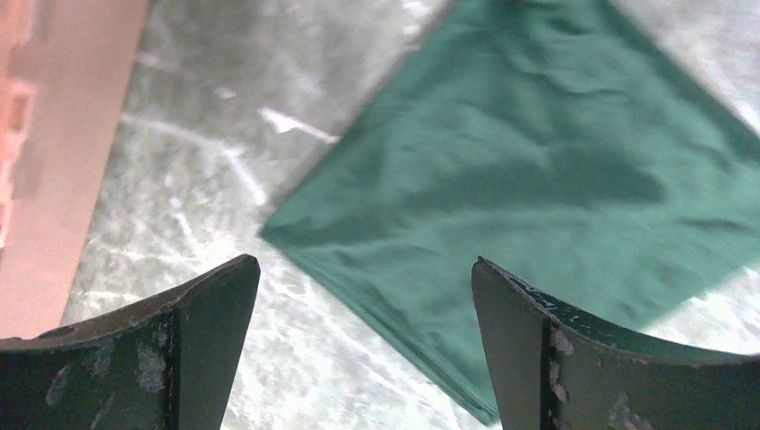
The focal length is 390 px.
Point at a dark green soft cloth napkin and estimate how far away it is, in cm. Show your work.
Position in the image: (542, 154)
Opposite edges: (408, 358), (668, 61)
Size in pixels = sqrt((668 - 408)^2 + (358 - 61)^2) = 395 px
Actual size: about 25.6 cm
Distance from the camera = focal length * actual size / size in pixels = 390 * 25.6 / 395 = 25.3 cm
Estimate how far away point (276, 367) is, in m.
0.283
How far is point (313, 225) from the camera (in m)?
0.258
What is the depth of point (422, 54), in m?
0.233
